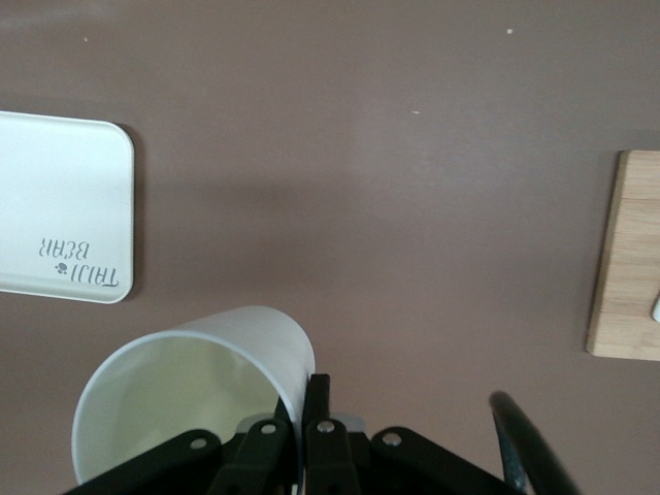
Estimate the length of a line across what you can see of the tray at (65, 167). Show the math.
True size ≈ 22.3 cm
Opposite edges: (65, 298), (67, 117)
Apparent size = √((67 - 65)² + (298 - 117)²) = 181 px
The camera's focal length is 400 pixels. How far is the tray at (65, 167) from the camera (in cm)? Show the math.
Distance from the camera = focal length · true size / apparent size = 400 · 22.3 / 181 = 49.3 cm
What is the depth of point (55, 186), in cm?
48.1
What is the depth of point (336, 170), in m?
0.462
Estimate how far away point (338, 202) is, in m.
0.469
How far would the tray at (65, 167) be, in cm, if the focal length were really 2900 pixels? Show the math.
Distance from the camera = focal length · true size / apparent size = 2900 · 22.3 / 181 = 357.3 cm
